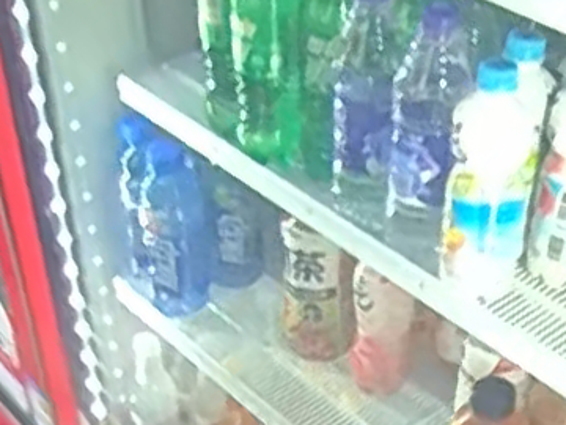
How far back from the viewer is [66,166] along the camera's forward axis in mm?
1252

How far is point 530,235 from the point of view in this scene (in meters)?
0.857

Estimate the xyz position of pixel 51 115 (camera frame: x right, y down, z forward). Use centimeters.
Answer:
(-25.3, -10.5, 121.3)

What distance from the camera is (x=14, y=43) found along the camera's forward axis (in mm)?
1147

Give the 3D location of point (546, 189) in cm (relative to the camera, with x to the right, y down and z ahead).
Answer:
(21.2, -1.9, 83.3)

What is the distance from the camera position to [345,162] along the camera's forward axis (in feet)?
3.058

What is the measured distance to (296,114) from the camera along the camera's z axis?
1026 mm

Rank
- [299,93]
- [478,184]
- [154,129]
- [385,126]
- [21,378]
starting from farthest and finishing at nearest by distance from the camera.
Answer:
[21,378]
[154,129]
[299,93]
[385,126]
[478,184]

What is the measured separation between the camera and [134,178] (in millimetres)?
1245

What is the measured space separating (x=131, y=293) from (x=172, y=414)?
222 mm

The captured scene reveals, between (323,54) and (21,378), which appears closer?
(323,54)

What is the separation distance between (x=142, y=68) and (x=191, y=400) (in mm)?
461

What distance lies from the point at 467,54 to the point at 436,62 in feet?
0.094

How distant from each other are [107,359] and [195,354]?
12.9 centimetres

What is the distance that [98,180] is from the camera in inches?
49.23

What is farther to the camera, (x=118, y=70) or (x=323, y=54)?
(x=118, y=70)

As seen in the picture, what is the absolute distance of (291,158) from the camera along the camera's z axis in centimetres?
106.8

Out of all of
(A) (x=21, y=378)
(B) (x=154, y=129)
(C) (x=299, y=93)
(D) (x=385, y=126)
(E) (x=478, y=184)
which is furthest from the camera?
(A) (x=21, y=378)

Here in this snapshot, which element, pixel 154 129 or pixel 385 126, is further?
pixel 154 129

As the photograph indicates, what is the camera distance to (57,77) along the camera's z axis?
1174 mm

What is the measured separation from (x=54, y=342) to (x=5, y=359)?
0.659 feet

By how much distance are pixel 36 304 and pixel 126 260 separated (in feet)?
0.756

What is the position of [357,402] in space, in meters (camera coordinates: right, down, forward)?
(0.089, 0.229, 1.256)
